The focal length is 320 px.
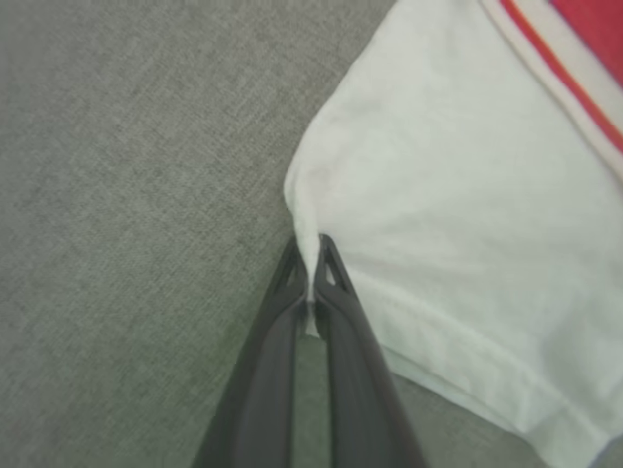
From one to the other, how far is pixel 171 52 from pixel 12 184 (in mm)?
74

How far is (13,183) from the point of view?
4.11 inches

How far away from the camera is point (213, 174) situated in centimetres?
10.3

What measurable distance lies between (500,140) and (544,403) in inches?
3.40

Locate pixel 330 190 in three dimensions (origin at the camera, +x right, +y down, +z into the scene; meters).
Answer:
(0.006, -0.015, 0.103)

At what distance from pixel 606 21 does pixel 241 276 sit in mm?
145

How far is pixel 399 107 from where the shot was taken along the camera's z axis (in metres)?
0.102

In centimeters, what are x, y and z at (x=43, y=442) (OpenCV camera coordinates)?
(-9.3, 7.3, 10.3)

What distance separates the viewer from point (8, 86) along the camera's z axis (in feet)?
0.349

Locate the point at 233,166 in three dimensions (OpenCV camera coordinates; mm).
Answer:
(-26, -23, 103)

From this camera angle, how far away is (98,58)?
0.345 feet

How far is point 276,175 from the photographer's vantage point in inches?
4.07

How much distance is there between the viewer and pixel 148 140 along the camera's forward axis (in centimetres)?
10.4

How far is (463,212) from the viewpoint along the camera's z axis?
0.339 feet

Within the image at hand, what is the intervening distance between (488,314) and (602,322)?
0.120 feet

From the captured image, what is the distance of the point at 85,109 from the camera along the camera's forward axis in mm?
105

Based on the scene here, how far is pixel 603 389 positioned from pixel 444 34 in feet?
0.411

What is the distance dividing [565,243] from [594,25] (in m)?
0.071
